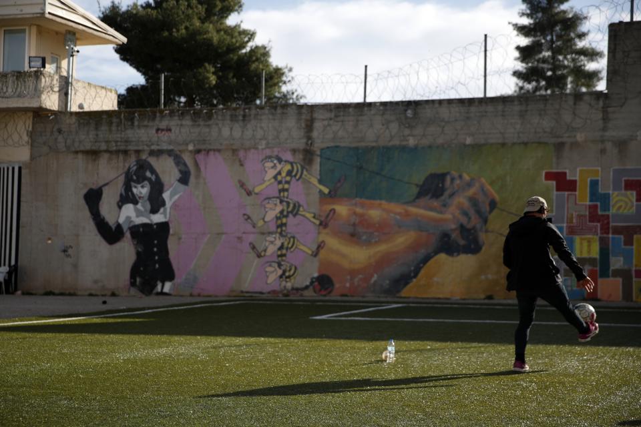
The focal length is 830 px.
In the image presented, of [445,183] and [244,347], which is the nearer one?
[244,347]

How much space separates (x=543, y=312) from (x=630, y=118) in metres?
5.75

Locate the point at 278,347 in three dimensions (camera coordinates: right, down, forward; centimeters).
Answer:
(-50, 162, 1003)

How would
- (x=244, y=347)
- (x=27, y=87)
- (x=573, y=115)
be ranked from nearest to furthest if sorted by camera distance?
(x=244, y=347)
(x=573, y=115)
(x=27, y=87)

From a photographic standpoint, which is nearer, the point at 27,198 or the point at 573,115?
the point at 573,115

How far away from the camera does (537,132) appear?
19.7 metres

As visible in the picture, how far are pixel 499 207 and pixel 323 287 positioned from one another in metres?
4.83

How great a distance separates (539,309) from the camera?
17031 mm

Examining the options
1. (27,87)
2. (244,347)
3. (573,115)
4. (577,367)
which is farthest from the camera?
(27,87)

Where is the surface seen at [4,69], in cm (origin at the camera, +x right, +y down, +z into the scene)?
(-952, -435, 2503)

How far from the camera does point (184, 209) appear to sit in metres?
22.3

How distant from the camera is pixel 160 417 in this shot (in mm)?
5730

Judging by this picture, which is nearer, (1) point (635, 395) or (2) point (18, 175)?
(1) point (635, 395)

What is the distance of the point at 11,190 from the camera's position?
2377cm

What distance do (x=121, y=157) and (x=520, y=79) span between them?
27.3m

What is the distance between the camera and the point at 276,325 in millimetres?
13070

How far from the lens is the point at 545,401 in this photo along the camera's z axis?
21.1ft

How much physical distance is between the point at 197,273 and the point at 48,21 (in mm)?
9074

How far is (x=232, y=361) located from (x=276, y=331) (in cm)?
343

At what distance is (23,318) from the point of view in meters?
14.2

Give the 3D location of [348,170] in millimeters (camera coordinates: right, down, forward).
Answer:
(703, -1093, 21094)

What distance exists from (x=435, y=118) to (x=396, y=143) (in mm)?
1144

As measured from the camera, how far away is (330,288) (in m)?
21.0
